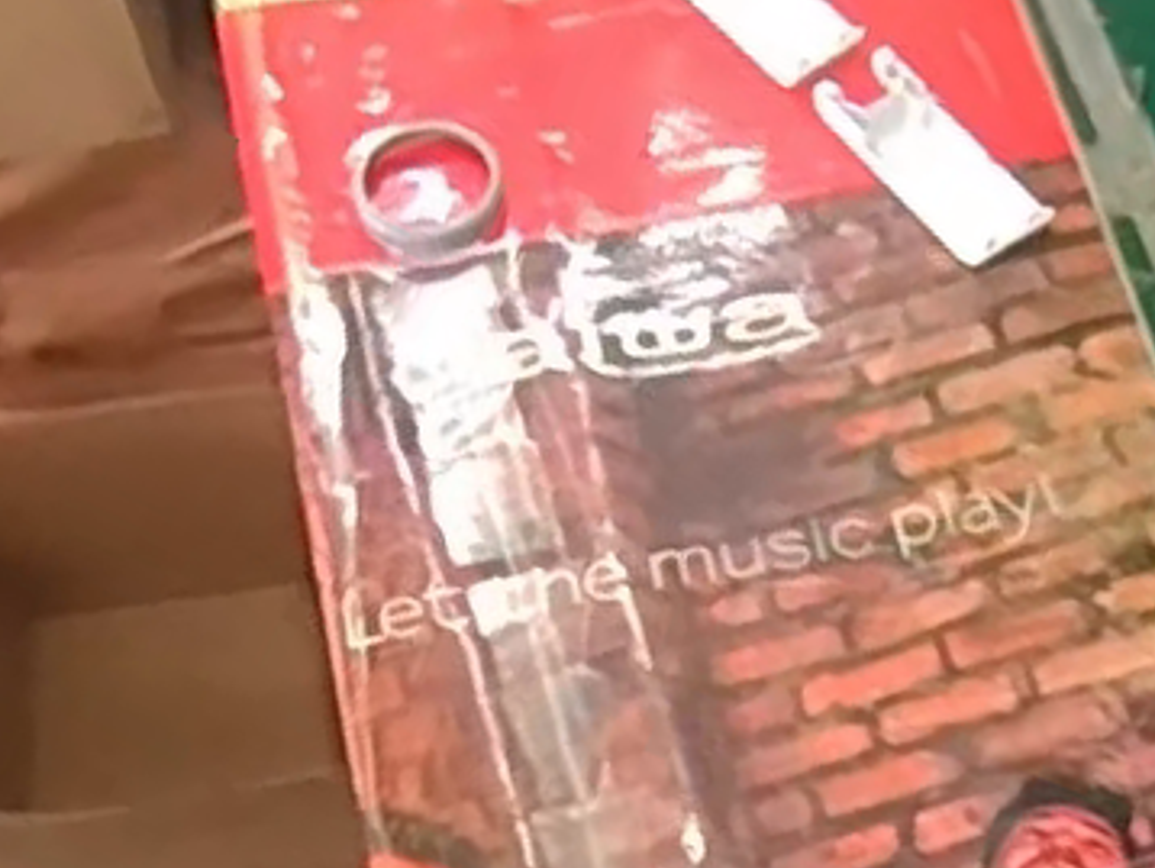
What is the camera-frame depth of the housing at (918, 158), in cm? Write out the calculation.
Opposite edges: (826, 77), (1004, 258)
Real span parallel to the image plane ≈ 10.0 cm
Span in the image = √((1004 - 826)² + (258 - 77)²) = 254 px
Focal length ≈ 1930 px
Distance = focal length × real span / span in the image = 1930 × 10.0 / 254 = 76.0 cm
